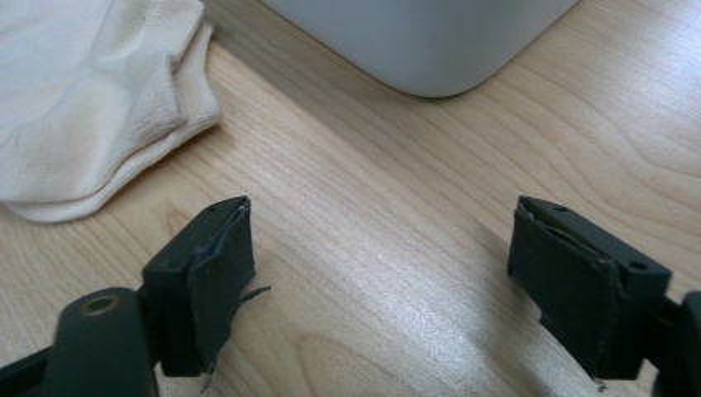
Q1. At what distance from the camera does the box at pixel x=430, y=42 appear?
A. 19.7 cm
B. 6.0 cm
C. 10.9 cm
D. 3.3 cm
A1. C. 10.9 cm

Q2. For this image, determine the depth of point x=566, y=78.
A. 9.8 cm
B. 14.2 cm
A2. B. 14.2 cm

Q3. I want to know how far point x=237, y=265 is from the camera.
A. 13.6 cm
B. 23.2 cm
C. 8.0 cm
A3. C. 8.0 cm

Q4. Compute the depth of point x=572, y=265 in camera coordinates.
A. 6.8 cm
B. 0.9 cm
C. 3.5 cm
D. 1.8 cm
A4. A. 6.8 cm

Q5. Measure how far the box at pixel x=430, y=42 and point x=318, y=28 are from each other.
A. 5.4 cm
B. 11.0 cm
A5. A. 5.4 cm

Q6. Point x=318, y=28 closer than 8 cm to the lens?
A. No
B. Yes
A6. A. No

